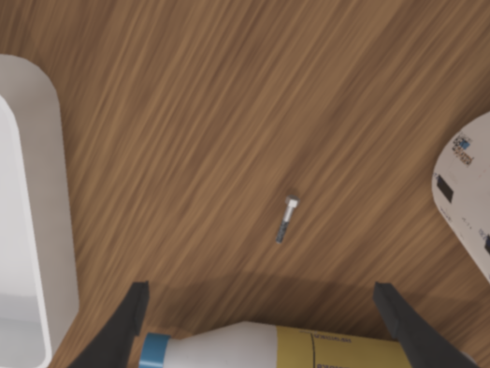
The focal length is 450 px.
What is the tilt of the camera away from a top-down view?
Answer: 24 degrees.
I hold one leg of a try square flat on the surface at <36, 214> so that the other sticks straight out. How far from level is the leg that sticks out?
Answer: 1 degree.
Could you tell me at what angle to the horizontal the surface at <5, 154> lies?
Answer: 0 degrees.
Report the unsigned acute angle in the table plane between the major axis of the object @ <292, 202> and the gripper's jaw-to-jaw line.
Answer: 77 degrees.
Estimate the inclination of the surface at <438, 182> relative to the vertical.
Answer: 0 degrees.
